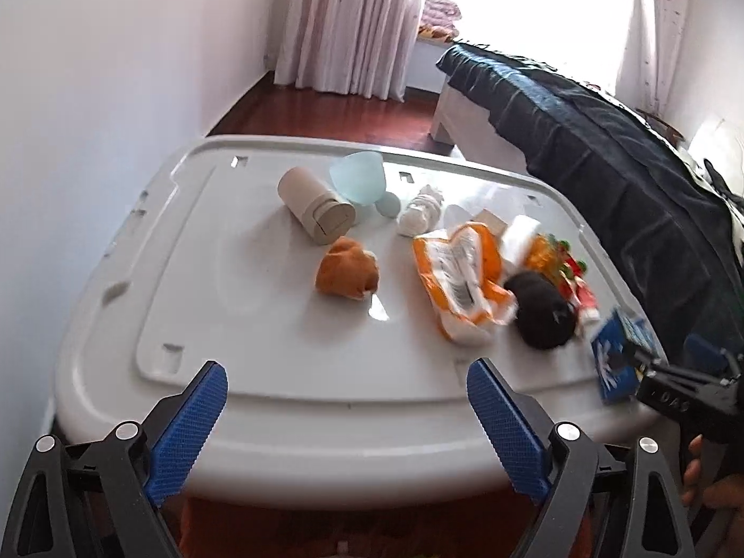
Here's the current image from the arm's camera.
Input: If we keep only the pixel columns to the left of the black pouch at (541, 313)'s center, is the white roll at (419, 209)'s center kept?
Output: yes
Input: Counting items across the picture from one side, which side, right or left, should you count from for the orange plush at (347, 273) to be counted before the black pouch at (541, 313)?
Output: left
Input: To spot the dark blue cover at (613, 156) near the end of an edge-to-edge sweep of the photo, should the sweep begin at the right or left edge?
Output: left
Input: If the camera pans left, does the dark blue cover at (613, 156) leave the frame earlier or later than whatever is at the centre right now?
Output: earlier
